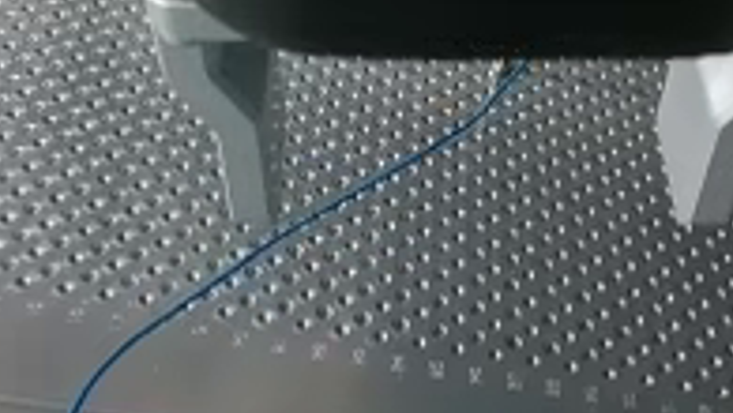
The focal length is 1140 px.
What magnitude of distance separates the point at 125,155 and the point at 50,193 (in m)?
0.050

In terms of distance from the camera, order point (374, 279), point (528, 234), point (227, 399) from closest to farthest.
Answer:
1. point (227, 399)
2. point (374, 279)
3. point (528, 234)

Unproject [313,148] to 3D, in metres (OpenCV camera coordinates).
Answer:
(-0.031, -0.035, 0.676)

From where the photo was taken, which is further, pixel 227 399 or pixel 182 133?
pixel 182 133

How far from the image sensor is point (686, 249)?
668 millimetres

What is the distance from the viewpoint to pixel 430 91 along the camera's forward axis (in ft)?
2.411

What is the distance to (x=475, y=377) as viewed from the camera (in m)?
0.576

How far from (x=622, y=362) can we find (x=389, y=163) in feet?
0.589

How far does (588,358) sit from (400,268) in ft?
0.361

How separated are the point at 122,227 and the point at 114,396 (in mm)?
108

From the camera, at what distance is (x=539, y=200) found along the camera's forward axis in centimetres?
67.7

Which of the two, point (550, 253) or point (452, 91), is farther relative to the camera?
point (452, 91)

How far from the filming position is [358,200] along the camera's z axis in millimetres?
651

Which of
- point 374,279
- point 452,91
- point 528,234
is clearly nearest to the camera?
point 374,279

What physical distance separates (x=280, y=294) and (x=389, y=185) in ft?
0.361

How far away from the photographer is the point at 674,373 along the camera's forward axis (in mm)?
598

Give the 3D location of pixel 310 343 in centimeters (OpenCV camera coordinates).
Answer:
(-2.8, 6.8, 57.1)

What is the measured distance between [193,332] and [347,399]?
3.26 inches

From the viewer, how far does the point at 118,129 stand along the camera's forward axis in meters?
0.659

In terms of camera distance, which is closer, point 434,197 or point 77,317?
point 77,317

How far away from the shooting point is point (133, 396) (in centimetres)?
53.2

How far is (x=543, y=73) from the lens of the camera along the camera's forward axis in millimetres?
772

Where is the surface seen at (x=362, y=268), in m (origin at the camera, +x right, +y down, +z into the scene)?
(-0.002, 0.033, 0.615)
